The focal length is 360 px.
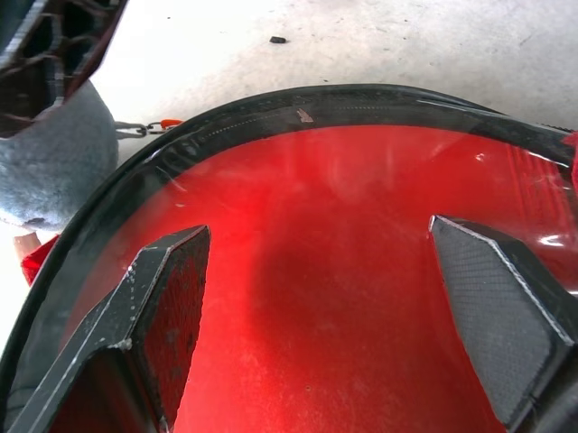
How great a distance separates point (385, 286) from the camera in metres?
0.106

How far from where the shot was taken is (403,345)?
98mm

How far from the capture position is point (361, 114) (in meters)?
0.135

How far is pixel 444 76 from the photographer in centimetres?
15.0

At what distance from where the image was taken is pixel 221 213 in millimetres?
126

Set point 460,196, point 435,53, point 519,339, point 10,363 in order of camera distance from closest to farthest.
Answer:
point 519,339
point 10,363
point 460,196
point 435,53

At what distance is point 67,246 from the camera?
108 mm

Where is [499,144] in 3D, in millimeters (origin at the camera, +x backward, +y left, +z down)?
(-120, -72, -24)

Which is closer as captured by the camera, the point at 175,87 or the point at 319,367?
the point at 319,367

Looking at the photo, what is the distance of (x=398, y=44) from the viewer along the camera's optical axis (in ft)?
0.543

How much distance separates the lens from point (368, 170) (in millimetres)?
126

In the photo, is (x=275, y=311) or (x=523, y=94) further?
(x=523, y=94)

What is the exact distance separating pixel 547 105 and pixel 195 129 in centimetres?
13.3

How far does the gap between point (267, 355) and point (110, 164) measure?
0.091 meters

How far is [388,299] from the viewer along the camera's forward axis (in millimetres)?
104

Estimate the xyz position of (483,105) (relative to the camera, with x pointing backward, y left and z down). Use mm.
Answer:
(-138, -76, -44)

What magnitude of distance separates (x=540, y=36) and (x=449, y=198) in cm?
9.9

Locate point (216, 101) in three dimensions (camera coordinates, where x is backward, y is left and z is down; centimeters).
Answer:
(-16.2, 3.3, -5.2)

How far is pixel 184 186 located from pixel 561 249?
0.404ft

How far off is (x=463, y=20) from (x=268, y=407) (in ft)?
0.608

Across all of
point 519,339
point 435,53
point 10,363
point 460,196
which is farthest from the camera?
point 435,53

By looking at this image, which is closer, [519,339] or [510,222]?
[519,339]

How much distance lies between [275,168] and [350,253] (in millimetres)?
43
